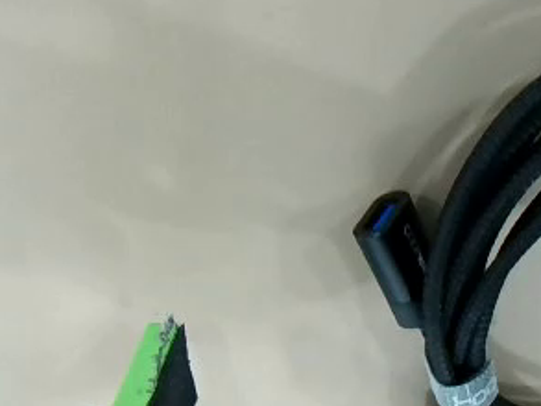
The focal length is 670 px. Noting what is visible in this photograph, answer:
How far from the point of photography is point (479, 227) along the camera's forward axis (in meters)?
0.141

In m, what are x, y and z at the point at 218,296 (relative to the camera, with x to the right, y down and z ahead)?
(-0.014, 0.024, 0.174)

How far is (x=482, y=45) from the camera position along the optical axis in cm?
14.2

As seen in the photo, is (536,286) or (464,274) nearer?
(464,274)

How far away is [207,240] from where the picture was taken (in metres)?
0.167

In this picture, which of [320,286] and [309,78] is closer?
[309,78]

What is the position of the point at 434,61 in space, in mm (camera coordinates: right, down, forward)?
(36, -32, 144)

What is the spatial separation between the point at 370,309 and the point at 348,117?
52 mm

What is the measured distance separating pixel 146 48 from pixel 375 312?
0.087 metres

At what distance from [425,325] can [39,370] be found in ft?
0.378

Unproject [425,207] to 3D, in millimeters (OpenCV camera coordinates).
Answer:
(37, 1, 159)

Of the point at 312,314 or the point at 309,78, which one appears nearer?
the point at 309,78

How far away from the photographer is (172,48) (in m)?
0.149

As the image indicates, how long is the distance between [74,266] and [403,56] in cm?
10.1

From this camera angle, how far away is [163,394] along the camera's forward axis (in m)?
0.122

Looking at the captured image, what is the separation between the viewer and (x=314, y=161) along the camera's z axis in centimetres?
15.6

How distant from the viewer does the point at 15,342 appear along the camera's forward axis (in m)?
0.187

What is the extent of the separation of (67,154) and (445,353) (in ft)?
0.339

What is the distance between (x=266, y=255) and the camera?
168 mm

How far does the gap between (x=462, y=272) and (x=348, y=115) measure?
4.4 centimetres

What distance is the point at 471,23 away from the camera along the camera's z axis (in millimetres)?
140
